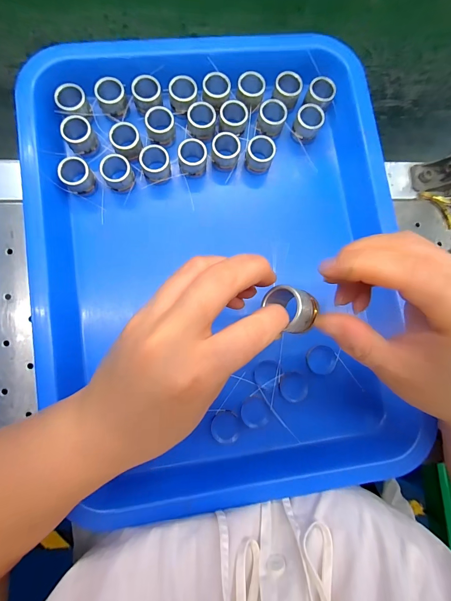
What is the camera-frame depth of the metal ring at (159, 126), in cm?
27.3
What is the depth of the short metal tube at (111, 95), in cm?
27.1
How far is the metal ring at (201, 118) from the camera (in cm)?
27.5
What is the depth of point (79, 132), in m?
0.254
